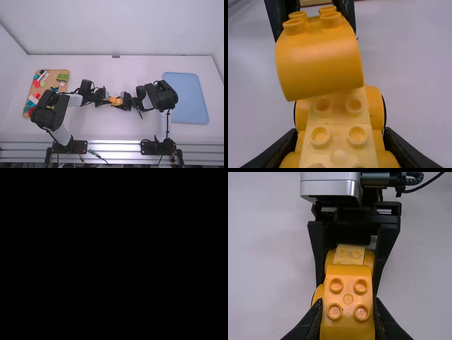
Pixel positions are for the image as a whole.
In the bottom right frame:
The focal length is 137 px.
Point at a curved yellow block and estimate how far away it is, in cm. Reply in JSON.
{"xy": [348, 293], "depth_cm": 9.0}
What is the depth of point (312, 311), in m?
0.073
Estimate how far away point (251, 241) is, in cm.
22.3
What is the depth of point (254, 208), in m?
0.276
